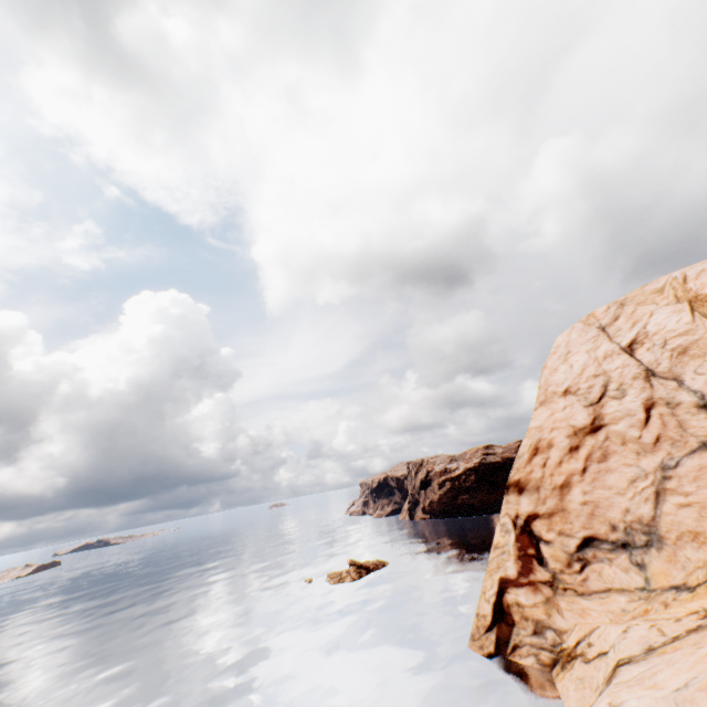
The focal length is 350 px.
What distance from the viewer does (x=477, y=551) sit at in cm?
5509

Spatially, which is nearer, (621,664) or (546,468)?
(621,664)

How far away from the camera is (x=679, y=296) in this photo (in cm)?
3120

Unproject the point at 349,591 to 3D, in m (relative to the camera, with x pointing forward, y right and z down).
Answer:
(47.78, -0.52, 32.18)

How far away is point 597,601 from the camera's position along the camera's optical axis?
2748 centimetres

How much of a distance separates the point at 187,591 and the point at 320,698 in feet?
168

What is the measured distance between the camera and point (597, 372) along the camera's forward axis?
120ft

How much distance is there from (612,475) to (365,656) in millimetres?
26695

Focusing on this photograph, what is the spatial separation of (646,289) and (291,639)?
167 ft

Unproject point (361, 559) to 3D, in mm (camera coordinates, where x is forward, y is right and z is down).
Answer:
(63969, 1499, 37282)

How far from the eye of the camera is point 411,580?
156 feet

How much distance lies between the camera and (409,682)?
25562 millimetres

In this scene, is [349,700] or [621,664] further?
[349,700]

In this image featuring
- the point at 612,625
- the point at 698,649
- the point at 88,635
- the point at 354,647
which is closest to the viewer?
the point at 698,649

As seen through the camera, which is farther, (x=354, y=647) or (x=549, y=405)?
(x=549, y=405)

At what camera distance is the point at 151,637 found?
4428 centimetres

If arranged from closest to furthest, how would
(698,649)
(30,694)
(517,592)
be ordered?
(698,649)
(517,592)
(30,694)

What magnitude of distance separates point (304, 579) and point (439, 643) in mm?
34087

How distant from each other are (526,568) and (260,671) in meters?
25.2

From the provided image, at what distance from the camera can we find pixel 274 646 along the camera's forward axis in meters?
35.3

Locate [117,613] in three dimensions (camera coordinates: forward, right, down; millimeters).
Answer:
(58219, -38843, 42845)

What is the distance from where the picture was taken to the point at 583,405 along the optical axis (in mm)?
36625

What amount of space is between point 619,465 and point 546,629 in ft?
49.0
